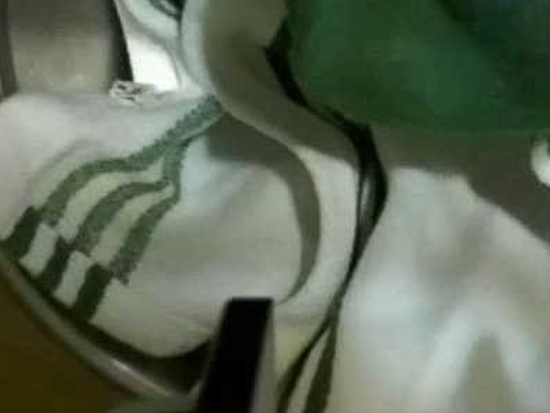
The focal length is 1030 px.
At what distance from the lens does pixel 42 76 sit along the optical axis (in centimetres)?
29.8

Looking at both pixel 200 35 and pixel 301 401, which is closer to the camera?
pixel 301 401

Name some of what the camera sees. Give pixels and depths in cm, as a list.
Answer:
- silver bowl [30,2]: 29.0 cm
- green-and-white striped dish towel [511,32]: 22.7 cm

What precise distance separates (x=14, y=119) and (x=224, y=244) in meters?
0.067

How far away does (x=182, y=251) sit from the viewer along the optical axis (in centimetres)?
28.1

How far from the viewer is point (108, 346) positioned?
27.5 centimetres

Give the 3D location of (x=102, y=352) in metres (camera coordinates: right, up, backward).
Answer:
(-0.045, -0.038, -0.273)

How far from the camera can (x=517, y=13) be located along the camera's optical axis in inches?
8.81

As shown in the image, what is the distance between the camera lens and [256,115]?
0.974 ft

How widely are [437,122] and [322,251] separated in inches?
2.34

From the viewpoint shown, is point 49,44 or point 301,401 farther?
point 49,44

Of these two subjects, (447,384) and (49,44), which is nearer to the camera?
(447,384)

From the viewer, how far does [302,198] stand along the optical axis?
29.5 centimetres

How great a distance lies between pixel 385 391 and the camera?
0.266 m

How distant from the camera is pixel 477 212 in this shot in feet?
0.942

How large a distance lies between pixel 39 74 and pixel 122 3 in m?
0.040

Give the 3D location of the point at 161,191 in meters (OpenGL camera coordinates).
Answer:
(-0.031, 0.004, -0.292)

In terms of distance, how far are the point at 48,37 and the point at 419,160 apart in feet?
0.369
